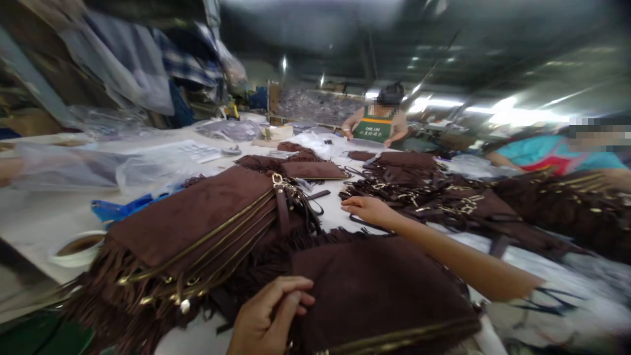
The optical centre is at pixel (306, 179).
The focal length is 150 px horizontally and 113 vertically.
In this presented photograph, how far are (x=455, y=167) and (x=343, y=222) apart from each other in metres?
1.399

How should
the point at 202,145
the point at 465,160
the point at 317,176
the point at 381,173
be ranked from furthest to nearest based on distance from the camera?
the point at 465,160 > the point at 202,145 > the point at 381,173 > the point at 317,176

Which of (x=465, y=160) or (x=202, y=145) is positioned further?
(x=465, y=160)

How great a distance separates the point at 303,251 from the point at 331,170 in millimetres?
485

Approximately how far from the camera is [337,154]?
1.098 meters

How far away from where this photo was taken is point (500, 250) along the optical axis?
38.8cm

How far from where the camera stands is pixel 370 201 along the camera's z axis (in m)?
0.322

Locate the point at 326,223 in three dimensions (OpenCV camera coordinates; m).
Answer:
(0.062, 0.180, 0.474)

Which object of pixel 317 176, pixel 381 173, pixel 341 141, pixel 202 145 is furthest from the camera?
pixel 341 141

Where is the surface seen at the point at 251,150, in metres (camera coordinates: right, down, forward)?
(-0.337, -0.234, 0.943)

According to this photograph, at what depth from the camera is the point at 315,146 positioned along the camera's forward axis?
0.967m

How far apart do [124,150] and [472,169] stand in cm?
226.0

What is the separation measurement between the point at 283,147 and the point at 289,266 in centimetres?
83.5

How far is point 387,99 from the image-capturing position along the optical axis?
4.052 feet

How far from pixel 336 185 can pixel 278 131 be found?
0.828 meters

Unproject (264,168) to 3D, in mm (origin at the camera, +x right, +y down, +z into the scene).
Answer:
(-196, -71, 716)

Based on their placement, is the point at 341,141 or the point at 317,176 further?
the point at 341,141

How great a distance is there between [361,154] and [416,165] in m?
0.367

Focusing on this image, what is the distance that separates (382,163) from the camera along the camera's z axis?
90.9cm

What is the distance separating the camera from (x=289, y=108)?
2.283 meters

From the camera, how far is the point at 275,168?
711 millimetres

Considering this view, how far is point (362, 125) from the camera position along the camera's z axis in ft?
4.855
